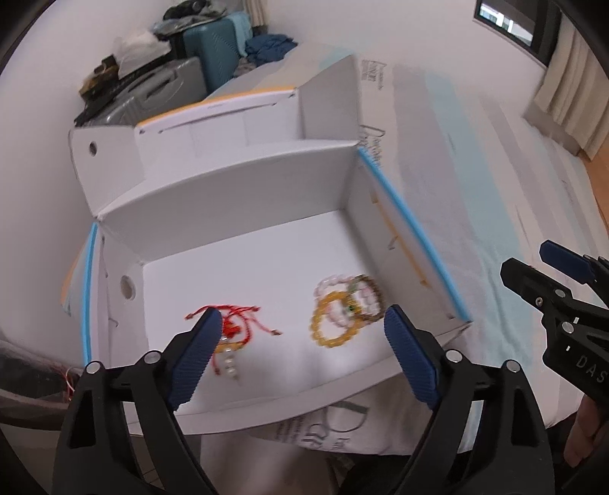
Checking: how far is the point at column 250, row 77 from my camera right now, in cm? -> 66.8 cm from the camera.
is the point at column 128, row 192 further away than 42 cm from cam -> no
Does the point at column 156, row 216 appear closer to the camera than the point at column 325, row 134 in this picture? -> yes
